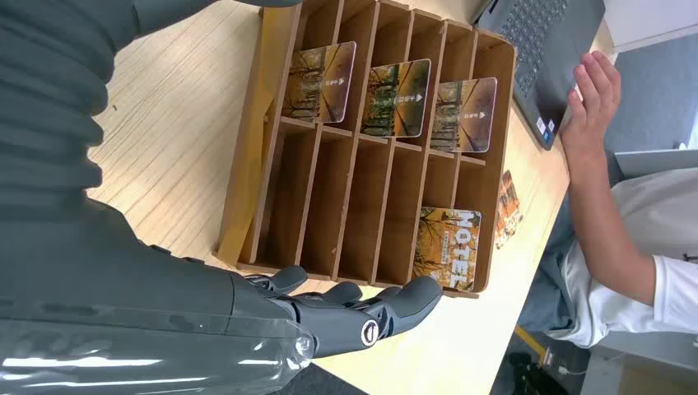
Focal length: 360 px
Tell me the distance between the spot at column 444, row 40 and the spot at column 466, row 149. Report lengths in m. 0.078 metres
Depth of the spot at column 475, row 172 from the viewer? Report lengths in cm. 26.9 centimetres
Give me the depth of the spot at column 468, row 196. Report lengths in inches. 10.8 inches
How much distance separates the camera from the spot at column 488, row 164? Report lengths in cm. 26.4 centimetres
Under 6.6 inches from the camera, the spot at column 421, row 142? no
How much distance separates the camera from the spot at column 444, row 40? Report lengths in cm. 24.9 centimetres
